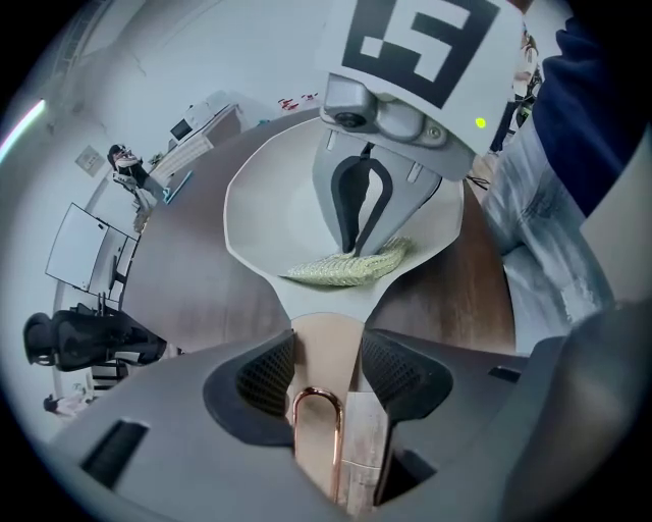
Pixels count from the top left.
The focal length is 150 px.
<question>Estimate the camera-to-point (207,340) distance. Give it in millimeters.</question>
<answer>224 millimeters</answer>
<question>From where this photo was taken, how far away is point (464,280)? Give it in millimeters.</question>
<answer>178 millimeters</answer>
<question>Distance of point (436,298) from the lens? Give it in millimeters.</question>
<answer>180 millimeters</answer>
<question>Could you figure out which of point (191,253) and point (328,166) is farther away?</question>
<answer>Point (191,253)</answer>
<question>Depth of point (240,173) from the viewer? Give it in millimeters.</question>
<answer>213 millimeters</answer>
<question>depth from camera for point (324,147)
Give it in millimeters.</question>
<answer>107 millimeters</answer>
